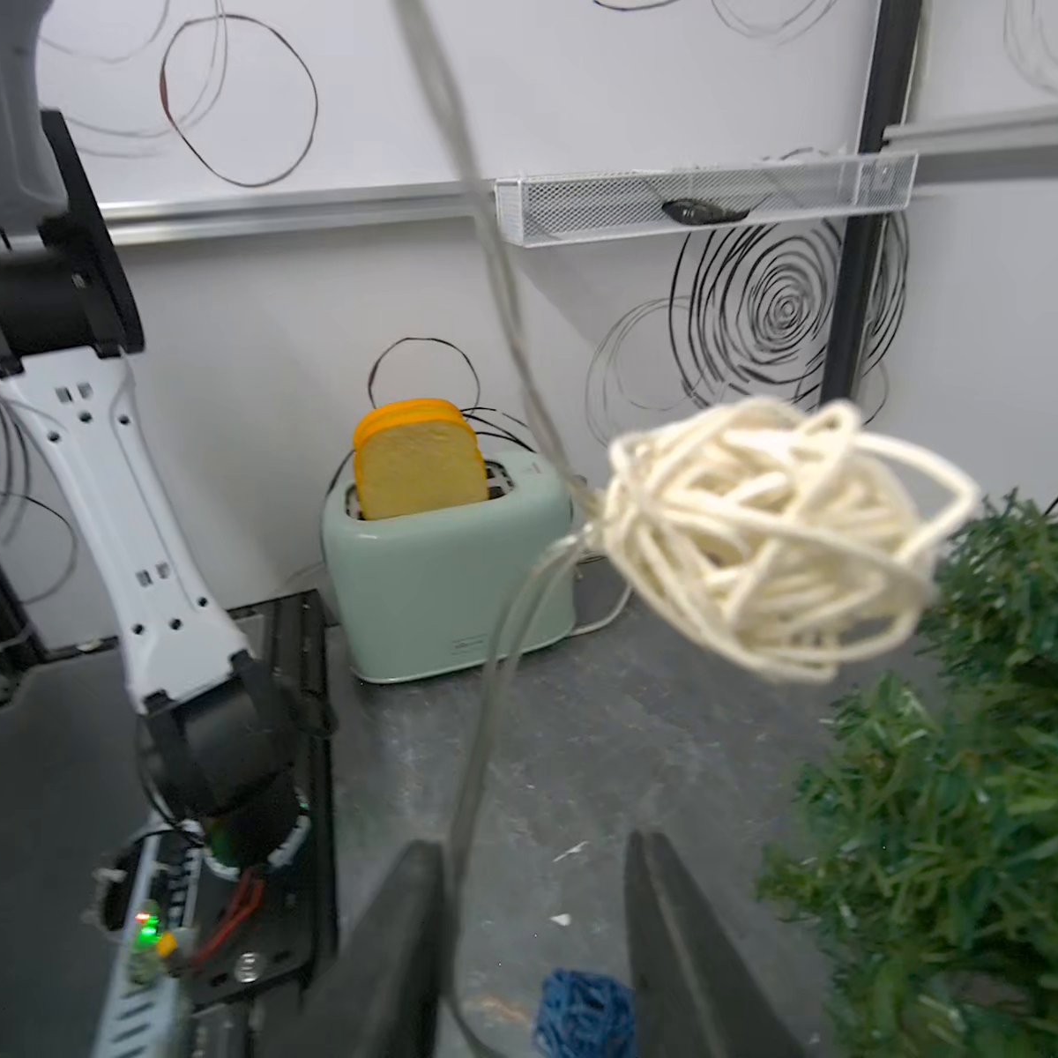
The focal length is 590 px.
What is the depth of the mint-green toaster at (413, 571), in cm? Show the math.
Actual span: about 18.1 cm
Opposite edges: (332, 582), (539, 556)
Apparent span = sqrt((539 - 332)^2 + (582 - 556)^2) = 209 px
Distance from the camera = focal length * actual span / apparent span = 590 * 18.1 / 209 = 51.1 cm
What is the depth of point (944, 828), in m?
0.17
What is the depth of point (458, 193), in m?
0.58
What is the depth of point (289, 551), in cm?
68.4
